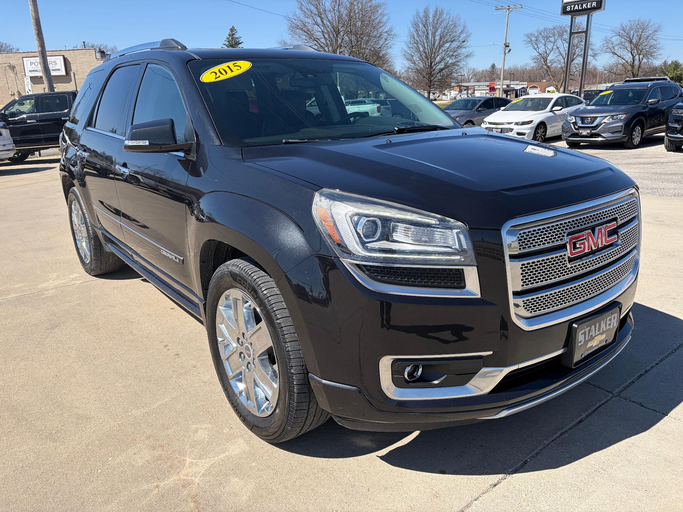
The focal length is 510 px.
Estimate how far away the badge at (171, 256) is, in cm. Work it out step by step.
Edge pixels: (159, 248), (184, 262)
Actual size ≈ 13.8 cm
Size in the image = sqrt((184 - 159)^2 + (262 - 248)^2) = 29 px
Distance from the camera = focal length * actual size / size in the image = 510 * 13.8 / 29 = 242.7 cm
